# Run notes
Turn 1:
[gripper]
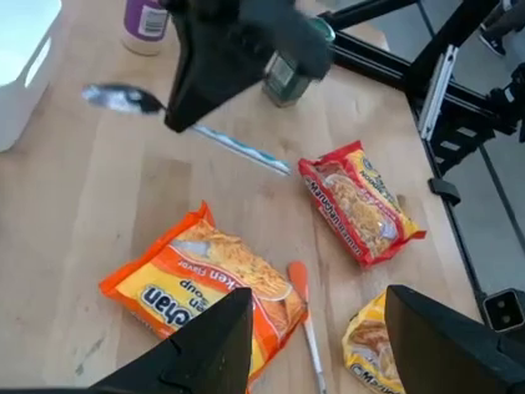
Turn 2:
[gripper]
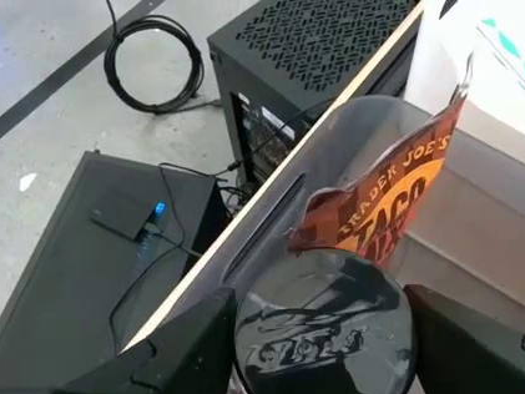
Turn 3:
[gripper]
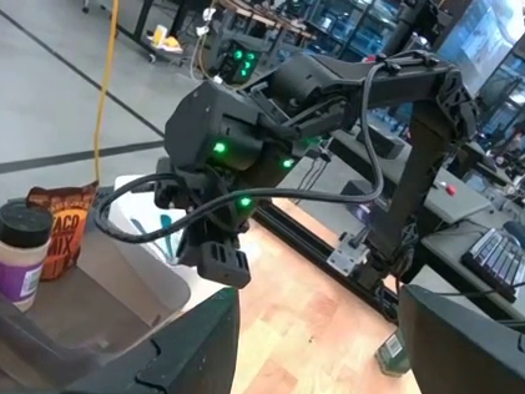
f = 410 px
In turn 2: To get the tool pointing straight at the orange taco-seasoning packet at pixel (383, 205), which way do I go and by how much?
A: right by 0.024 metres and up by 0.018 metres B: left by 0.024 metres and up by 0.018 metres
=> A
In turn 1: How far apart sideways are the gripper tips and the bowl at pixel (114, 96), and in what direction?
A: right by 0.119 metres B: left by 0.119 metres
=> B
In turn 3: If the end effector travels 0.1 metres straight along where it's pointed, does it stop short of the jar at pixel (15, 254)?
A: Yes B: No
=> A
